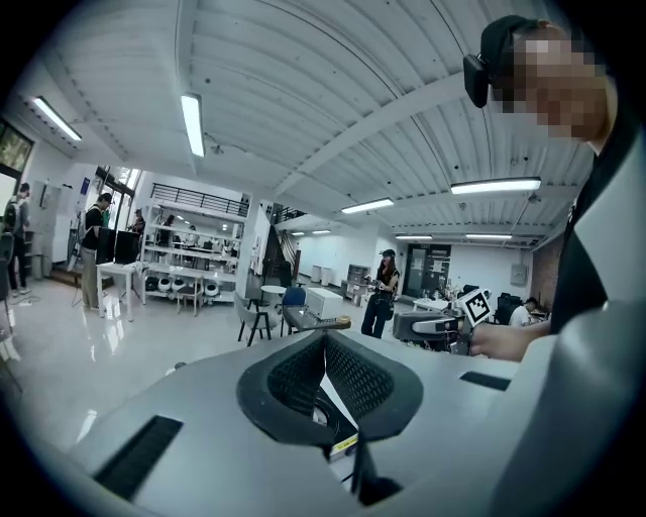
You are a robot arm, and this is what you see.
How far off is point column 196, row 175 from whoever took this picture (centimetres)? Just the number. 266.3
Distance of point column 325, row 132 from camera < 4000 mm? yes
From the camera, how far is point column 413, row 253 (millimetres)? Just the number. 5196
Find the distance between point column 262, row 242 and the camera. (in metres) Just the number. 5.995
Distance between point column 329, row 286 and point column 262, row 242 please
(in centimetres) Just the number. 320.8
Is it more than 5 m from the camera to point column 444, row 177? no
